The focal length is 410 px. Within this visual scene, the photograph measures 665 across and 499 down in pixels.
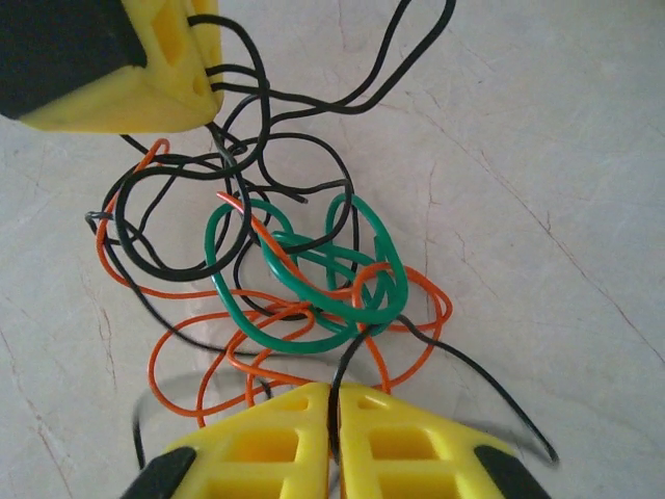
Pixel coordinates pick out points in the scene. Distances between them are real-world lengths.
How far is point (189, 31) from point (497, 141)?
111 millimetres

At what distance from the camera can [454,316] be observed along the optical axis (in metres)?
0.131

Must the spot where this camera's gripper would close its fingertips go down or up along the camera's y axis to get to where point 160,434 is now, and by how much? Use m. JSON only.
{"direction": "down", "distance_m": 0.026}

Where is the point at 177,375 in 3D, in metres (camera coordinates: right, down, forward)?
(-0.052, 0.043, 0.142)

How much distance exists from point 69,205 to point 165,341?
0.267 ft

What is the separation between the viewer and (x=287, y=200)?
15.7 centimetres

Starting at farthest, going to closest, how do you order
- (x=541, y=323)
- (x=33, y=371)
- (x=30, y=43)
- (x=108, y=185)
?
(x=108, y=185)
(x=33, y=371)
(x=541, y=323)
(x=30, y=43)

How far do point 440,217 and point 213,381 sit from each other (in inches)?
3.79

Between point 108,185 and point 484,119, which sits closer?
point 484,119

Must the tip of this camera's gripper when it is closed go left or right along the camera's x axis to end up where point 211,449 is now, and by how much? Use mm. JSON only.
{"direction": "left", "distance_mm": 20}

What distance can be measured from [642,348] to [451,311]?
5.5 centimetres

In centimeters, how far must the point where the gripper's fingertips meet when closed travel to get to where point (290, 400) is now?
1.5

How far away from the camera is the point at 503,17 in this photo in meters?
0.168

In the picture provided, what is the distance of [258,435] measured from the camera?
0.072 m

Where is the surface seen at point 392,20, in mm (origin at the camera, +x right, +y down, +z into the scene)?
(28, -100, 176)

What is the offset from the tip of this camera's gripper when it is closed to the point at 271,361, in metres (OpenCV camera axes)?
(-0.020, 0.002, 0.044)

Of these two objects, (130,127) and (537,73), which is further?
(537,73)

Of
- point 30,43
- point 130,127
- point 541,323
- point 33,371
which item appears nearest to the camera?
point 30,43

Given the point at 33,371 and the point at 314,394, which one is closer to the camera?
the point at 314,394

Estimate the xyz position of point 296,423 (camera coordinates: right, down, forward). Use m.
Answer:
(-0.006, 0.031, 0.072)

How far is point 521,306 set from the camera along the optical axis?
128mm

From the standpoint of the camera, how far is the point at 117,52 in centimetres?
6.8

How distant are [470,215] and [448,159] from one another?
24 millimetres

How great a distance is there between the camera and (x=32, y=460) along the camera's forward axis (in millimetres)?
141

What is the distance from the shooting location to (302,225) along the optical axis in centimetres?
15.3

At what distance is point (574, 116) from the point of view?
0.481 ft

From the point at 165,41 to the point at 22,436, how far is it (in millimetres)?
147
